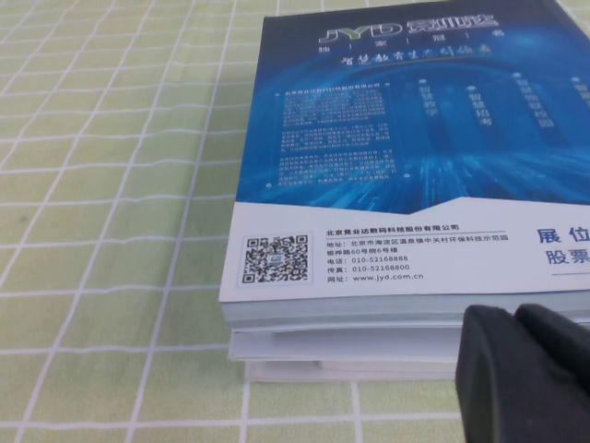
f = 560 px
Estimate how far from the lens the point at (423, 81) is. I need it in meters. 0.335m.
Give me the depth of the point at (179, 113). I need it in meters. 0.451m.
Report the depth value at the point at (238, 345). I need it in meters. 0.246m.
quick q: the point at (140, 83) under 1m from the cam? Yes.
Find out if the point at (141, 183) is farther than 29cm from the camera Yes.
